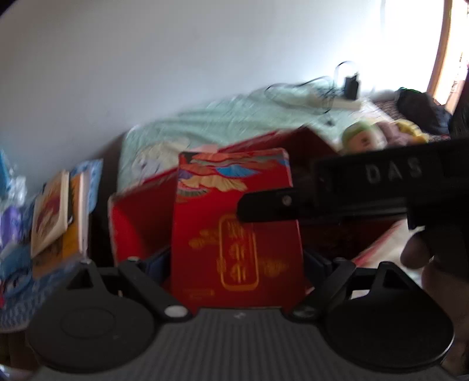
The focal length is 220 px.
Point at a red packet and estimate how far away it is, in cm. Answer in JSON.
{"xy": [225, 262], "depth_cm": 12.0}
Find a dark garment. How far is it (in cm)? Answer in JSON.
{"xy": [417, 106], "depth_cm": 67.9}
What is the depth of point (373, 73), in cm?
75.4
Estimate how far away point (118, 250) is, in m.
0.19
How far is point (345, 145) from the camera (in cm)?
33.0
